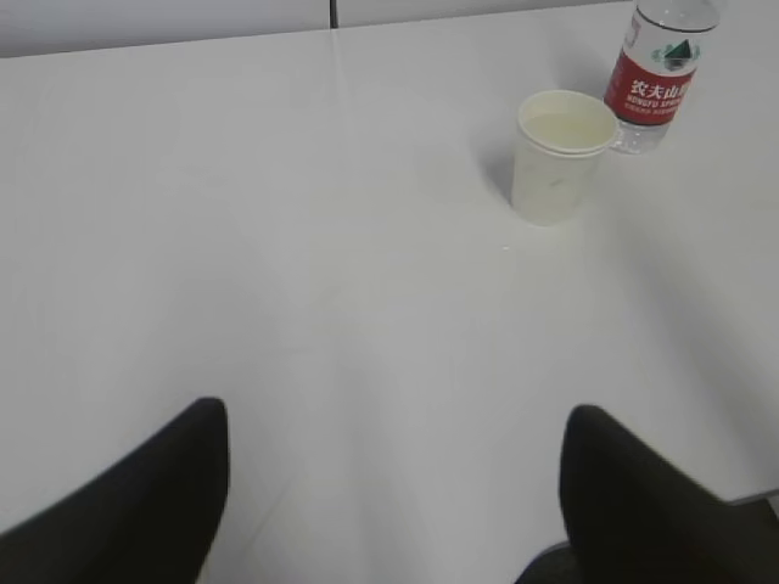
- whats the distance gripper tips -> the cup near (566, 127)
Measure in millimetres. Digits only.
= 370
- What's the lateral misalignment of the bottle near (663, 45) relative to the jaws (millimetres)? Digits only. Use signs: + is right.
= +205
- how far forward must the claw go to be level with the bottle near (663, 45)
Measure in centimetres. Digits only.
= 39.4
